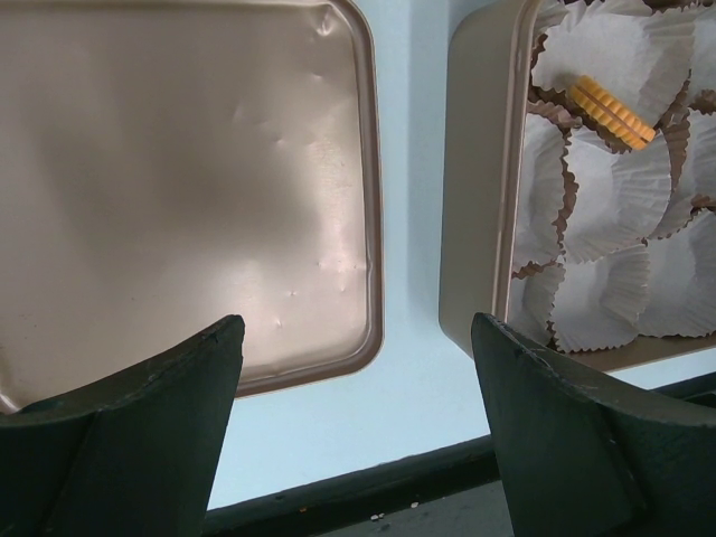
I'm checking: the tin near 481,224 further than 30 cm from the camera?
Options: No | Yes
No
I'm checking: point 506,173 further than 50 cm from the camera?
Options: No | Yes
No
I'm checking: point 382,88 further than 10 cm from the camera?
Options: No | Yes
Yes
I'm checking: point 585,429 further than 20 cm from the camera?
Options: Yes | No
No
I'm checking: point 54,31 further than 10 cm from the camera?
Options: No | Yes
Yes
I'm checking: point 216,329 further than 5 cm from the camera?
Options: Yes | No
Yes
